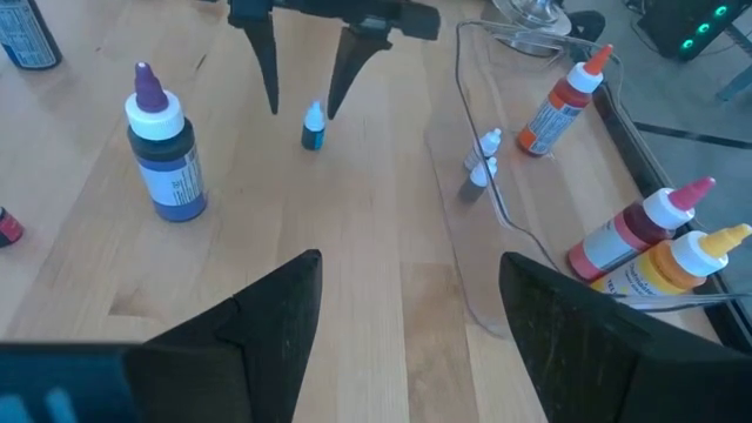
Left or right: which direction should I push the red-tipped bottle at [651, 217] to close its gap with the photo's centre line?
Left

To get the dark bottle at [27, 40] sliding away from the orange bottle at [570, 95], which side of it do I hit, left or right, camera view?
Right

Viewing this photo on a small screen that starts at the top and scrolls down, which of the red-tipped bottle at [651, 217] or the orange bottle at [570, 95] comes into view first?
The orange bottle

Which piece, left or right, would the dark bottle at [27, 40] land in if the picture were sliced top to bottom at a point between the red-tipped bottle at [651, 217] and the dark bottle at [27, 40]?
Left

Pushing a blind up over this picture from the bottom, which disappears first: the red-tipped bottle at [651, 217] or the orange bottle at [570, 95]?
The red-tipped bottle

